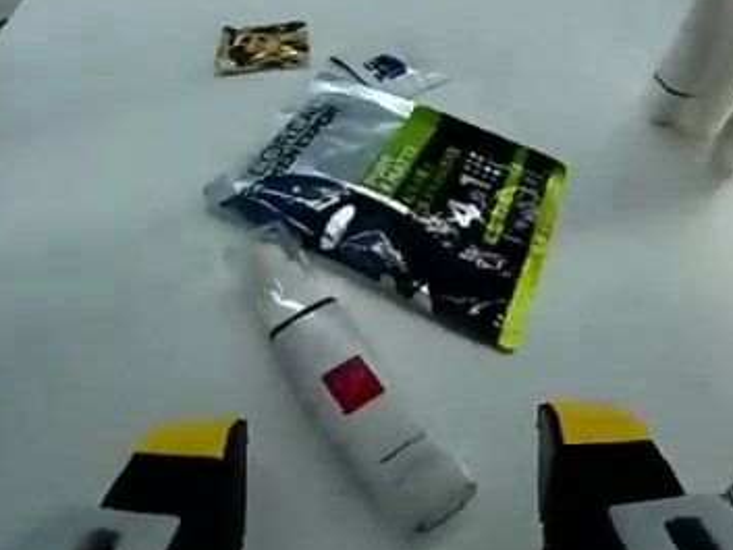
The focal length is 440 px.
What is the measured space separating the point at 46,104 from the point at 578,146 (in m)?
0.367

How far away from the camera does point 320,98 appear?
245mm

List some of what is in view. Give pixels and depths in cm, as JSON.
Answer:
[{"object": "small blue-white packet", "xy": [383, 71], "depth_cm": 26.3}, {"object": "white round table", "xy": [111, 191], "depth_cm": 20.4}, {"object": "red label", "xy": [351, 389], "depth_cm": 13.8}, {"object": "small gold packet", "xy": [262, 48], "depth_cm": 27.0}]

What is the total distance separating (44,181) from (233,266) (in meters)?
0.140

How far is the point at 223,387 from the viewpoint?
0.539ft

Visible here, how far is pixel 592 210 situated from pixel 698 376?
110 mm

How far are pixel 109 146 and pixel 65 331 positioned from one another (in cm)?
11.5

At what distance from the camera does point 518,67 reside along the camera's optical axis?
28.2cm

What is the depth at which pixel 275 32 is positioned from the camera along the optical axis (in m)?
0.282

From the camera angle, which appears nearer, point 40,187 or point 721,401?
point 721,401

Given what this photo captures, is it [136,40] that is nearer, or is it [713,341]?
[713,341]

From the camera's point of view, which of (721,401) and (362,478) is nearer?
(362,478)

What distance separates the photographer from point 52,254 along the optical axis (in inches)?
7.21

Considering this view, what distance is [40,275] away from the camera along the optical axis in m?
0.177

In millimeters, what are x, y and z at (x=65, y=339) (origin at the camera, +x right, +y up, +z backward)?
(-136, -34, -164)

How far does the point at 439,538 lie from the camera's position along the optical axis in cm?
14.1

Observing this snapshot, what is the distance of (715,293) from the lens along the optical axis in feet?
0.645

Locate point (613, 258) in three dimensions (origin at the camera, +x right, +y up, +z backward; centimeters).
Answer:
(12.9, 0.5, -20.4)
